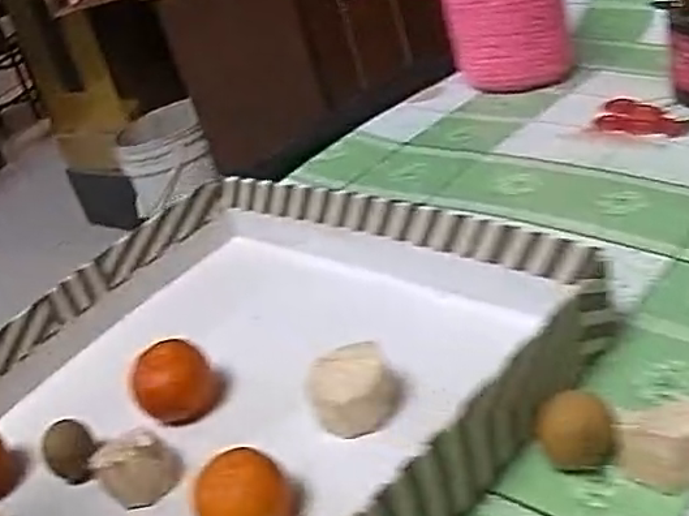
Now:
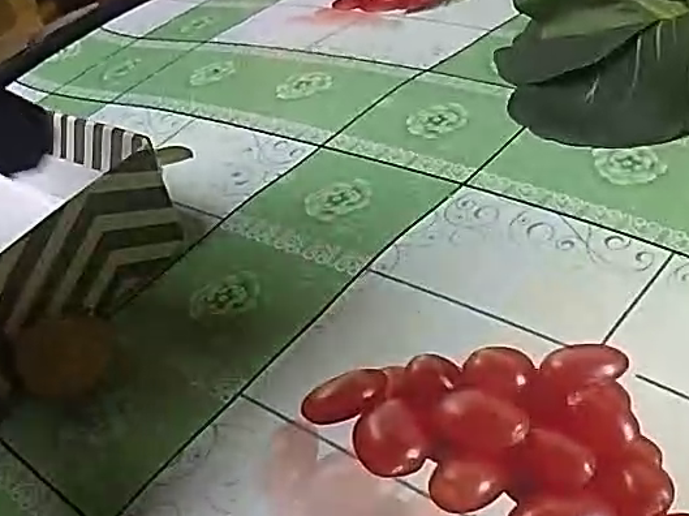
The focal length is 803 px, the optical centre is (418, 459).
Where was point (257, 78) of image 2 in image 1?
[568, 192]
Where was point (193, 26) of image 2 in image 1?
[458, 136]
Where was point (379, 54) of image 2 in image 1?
[666, 175]
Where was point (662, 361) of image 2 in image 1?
out of view
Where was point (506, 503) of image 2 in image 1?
out of view
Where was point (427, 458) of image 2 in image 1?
out of view
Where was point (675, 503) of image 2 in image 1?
out of view
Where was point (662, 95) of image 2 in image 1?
out of view
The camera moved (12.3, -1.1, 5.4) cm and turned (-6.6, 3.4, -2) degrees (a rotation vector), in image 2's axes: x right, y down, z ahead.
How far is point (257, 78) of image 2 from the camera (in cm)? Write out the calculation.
In image 1: (568, 192)
Lens distortion: too large to triangulate
Depth by eye ≈ 29.9 cm
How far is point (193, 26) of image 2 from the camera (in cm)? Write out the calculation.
In image 1: (458, 136)
Lens distortion: too large to triangulate
Depth by eye ≈ 36.4 cm
